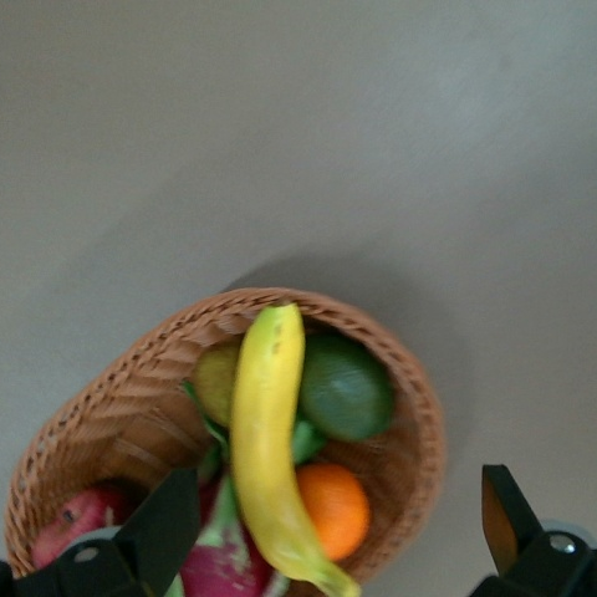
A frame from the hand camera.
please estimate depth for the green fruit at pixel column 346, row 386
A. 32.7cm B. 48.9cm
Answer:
A
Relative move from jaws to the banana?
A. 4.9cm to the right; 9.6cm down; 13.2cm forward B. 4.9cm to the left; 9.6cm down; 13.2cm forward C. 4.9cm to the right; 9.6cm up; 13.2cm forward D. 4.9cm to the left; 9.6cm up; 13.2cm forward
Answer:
B
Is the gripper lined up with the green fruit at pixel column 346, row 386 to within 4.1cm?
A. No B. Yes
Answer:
B
